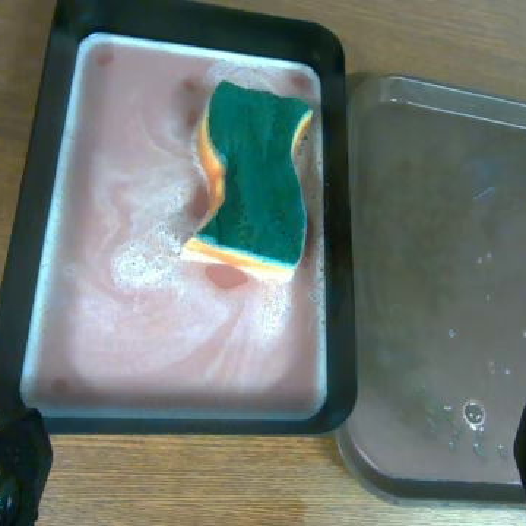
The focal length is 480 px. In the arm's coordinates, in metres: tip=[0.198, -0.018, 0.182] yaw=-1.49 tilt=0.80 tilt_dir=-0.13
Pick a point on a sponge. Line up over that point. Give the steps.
Sponge: at (253, 178)
Going straight down, the gripper lands at: (215, 423)
Offset right in the picture ≈ 0.014 m
Offset up in the picture ≈ 0.142 m
Picture right, in the arm's axes = (cos(yaw), sin(yaw)) = (cos(-1.49), sin(-1.49)) = (0.081, -0.997)
Picture up, in the arm's axes = (-sin(yaw), cos(yaw)) = (0.997, 0.081)
Move = offset right × picture right + offset up × picture up = 0.014 × (0.081, -0.997) + 0.142 × (0.997, 0.081) = (0.143, -0.002) m
New position = tip + move = (0.198, -0.018) + (0.143, -0.002) = (0.341, -0.020) m
Length of the move = √(0.143² + (-0.002)²) = 0.143 m
Lined up to begin with (within 0.02 m)? 0.143 ≥ 0.02, so no
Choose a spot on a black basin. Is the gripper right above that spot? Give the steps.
Black basin: at (15, 316)
Going straight down, the gripper lands at: (215, 423)
Offset right in the picture ≈ -0.110 m
Offset up in the picture ≈ 0.053 m
Picture right, in the arm's axes = (cos(yaw), sin(yaw)) = (cos(-1.49), sin(-1.49)) = (0.081, -0.997)
Picture up, in the arm's axes = (-sin(yaw), cos(yaw)) = (0.997, 0.081)
Move = offset right × picture right + offset up × picture up = -0.110 × (0.081, -0.997) + 0.053 × (0.997, 0.081) = (0.044, 0.114) m
New position = tip + move = (0.198, -0.018) + (0.044, 0.114) = (0.242, 0.096) m
Length of the move = √(0.044² + 0.114²) = 0.122 m
Lined up (within 0.02 m)? 0.122 ≥ 0.02, so no
